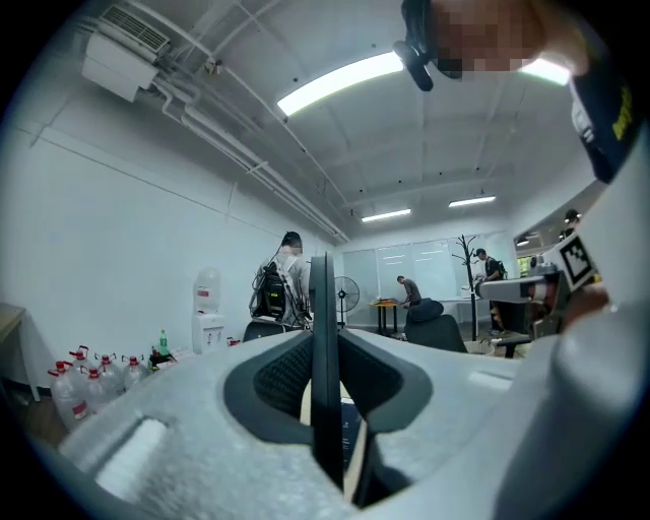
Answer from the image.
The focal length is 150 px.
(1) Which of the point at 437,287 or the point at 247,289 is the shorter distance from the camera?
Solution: The point at 247,289
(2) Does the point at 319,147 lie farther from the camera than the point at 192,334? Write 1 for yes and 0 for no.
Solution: 1
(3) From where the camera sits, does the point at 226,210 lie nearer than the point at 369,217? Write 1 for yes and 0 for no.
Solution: 1
